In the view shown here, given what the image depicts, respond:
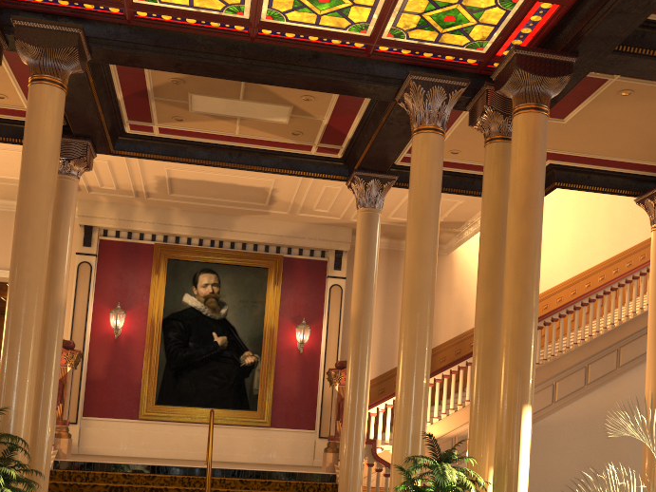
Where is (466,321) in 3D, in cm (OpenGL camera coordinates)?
(297, -159, -1740)

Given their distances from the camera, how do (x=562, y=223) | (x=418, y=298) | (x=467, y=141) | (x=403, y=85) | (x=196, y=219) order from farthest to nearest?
(x=562, y=223), (x=196, y=219), (x=467, y=141), (x=403, y=85), (x=418, y=298)

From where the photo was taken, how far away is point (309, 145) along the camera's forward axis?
40.1 ft

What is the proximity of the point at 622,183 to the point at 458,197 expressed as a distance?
2.92m

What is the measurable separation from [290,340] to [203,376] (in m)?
1.86

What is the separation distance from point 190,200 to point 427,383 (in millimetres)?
8361

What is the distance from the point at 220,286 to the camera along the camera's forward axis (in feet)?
54.2

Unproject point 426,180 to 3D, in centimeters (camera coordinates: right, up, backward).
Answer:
(104, 67, -895)

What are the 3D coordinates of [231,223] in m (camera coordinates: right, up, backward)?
(-1.88, 0.40, -16.45)

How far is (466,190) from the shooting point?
509 inches

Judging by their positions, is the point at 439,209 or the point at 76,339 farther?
the point at 76,339

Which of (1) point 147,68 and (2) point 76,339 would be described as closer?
(1) point 147,68

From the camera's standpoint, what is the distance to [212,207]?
52.6ft

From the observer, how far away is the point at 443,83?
9070 millimetres

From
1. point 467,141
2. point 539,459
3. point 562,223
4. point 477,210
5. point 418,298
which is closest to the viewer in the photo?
point 418,298

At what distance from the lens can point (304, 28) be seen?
8.91 m

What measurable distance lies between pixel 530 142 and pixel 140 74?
4783 millimetres

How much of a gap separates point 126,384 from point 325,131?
702cm

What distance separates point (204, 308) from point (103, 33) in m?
8.10

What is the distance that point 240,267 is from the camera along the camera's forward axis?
1667 centimetres

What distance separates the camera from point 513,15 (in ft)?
27.5

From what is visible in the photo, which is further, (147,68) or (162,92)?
(162,92)

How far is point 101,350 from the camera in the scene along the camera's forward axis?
52.2 ft
